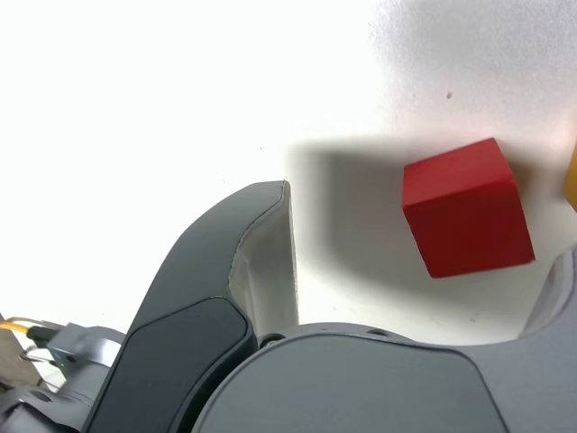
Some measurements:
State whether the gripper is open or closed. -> The gripper is open.
From this vantage point, how far off is point <515, 204>? -> 12.6 cm.
Can you tell me which is farther away, point <283, 65> or the red cube at <466, 207>? -> Point <283, 65>.
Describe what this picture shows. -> A dark grey robotic gripper is positioned over a white surface with a red cube on it, and part of a yellow object shows at the right edge.
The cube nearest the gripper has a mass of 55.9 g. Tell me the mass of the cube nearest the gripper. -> Its mass is 55.9 g.
Is point <339, 173> less than 10 cm away from where the picture was taken? (Y/N) -> N.
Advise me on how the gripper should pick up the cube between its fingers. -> Line the fingers up with two opposite flat sides of the cube before closing gently.
